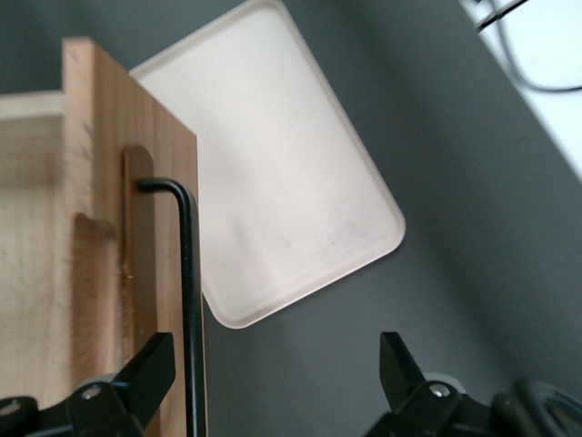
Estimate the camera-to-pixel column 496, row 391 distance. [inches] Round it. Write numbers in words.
Seventeen inches.

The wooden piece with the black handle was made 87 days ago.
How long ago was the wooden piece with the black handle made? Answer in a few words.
87 days ago

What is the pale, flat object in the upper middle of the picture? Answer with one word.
Tray

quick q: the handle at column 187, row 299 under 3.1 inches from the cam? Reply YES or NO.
NO.

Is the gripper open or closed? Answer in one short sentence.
The gripper is open.

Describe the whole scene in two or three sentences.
A pale rectangular tray with rounded corners lies on a grey surface. To the left is a light wooden drawer or box with a black bar handle on its front. Black gripper fingers show along the bottom edge, and a dark cable crosses a bright white area at the top right.

